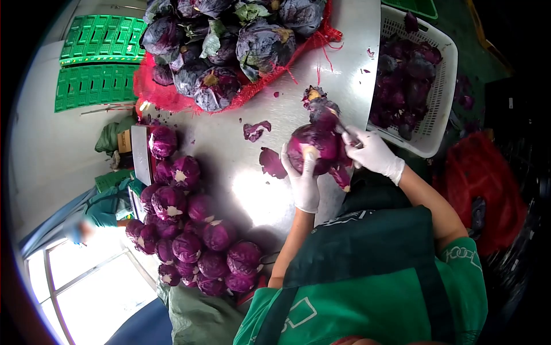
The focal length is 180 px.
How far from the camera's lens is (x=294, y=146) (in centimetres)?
35.3

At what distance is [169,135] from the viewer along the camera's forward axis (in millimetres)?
553

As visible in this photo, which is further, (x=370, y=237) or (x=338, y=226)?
(x=338, y=226)

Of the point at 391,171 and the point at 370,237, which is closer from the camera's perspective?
the point at 370,237

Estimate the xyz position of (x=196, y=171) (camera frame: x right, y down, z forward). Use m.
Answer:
(-0.287, -0.009, 0.562)

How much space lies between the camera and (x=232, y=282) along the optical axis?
0.522 meters

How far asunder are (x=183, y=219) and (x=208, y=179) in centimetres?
19.5

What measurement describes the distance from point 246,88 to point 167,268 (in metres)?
0.650

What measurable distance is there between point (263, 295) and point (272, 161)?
0.296m

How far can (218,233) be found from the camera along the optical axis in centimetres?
53.4

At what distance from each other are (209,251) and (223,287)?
0.167 metres

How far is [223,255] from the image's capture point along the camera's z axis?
540mm

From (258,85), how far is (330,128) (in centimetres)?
20.0

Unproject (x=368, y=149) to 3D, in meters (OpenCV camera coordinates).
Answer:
(0.160, -0.045, 0.289)

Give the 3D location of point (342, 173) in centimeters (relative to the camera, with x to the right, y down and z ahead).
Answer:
(15.5, -0.3, 41.9)

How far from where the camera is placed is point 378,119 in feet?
2.390

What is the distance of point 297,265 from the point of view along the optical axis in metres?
0.256

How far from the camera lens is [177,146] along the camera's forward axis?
0.635m

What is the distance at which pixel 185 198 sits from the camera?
533 millimetres

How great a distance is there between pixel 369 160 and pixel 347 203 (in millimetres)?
164
